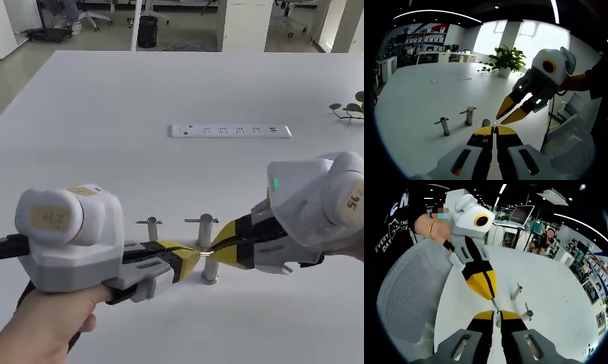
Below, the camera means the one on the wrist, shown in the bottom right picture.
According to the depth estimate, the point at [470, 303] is 219 millimetres from the camera.
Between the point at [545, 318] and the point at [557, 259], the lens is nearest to the point at [545, 318].
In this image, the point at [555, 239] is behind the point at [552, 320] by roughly 2183 millimetres.
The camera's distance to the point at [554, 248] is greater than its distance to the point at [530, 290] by 2229 millimetres.
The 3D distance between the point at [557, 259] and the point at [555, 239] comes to 901 millimetres.
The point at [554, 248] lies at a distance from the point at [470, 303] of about 3767 millimetres.
